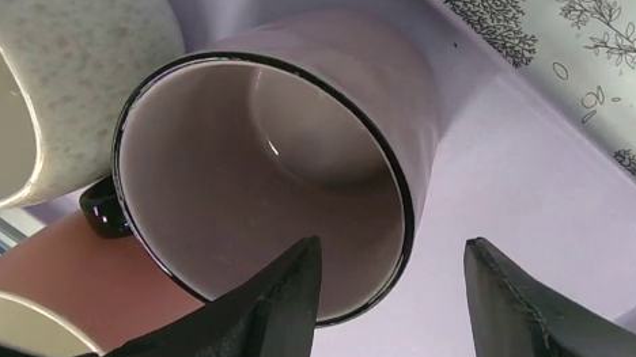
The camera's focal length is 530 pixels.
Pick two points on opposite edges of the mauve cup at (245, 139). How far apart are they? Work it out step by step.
Actual size ≈ 8.1 cm
Edge pixels: (139, 89), (418, 221)
Apparent size = √((418 − 139)² + (221 − 89)²) = 309 px
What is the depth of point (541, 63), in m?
0.203
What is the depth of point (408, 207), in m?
0.138
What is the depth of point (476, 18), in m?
0.200
